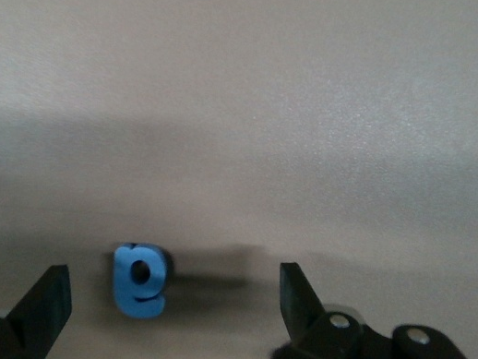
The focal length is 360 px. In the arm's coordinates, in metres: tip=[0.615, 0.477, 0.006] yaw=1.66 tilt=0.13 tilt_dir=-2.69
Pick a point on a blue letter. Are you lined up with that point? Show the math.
Blue letter: at (140, 281)
Spot straight below the gripper: (177, 262)
Gap right in the picture: about -0.018 m
Gap up in the picture: about -0.007 m
Picture right, in the arm's axes = (cos(yaw), sin(yaw)) = (cos(1.66), sin(1.66)) = (-0.089, 0.996)
Picture up, in the arm's axes = (-sin(yaw), cos(yaw)) = (-0.996, -0.089)
Move = gap right * picture right + gap up * picture up = -0.018 * (-0.089, 0.996) + (-0.007) * (-0.996, -0.089) = (0.009, -0.017) m
Goal = tip + move = (0.615, 0.477) + (0.009, -0.017) = (0.624, 0.460) m
Distance to move = sqrt(0.009^2 + (-0.017)^2) = 0.019 m
Lined up (within 0.02 m)? 0.019 < 0.02, so yes
